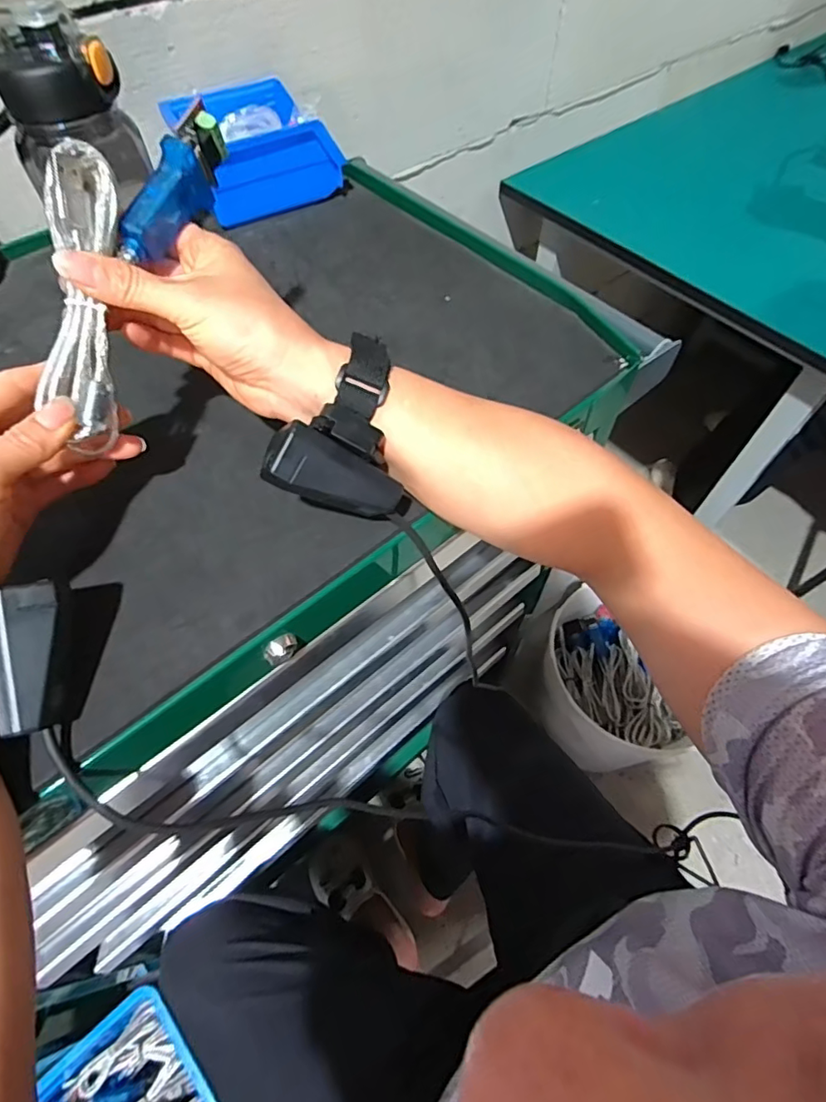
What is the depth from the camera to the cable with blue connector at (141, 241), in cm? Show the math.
Edge pixels: (208, 111), (72, 445)
Physical size across the view ≈ 18.5 cm
Size in the image = sqrt((208 - 72)^2 + (445 - 111)^2) = 361 px
Focal length ≈ 540 px
Distance = focal length * physical size / size in the image = 540 * 18.5 / 361 = 27.7 cm
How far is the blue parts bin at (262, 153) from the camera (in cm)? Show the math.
Edge pixels: (224, 87), (290, 211)
Physical size across the view ≈ 13.6 cm
Size in the image = sqrt((290 - 224)^2 + (211 - 87)^2) = 140 px
Distance = focal length * physical size / size in the image = 540 * 13.6 / 140 = 52.5 cm
